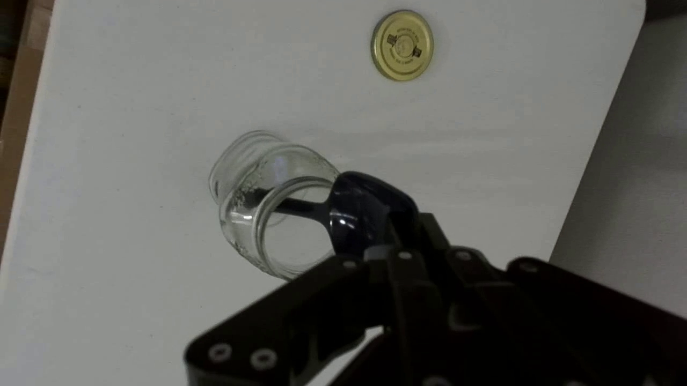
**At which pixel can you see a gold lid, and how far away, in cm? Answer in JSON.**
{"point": [402, 46], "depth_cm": 39.0}

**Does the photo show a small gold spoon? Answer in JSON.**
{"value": false}

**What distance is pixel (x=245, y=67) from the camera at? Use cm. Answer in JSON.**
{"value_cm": 34.9}

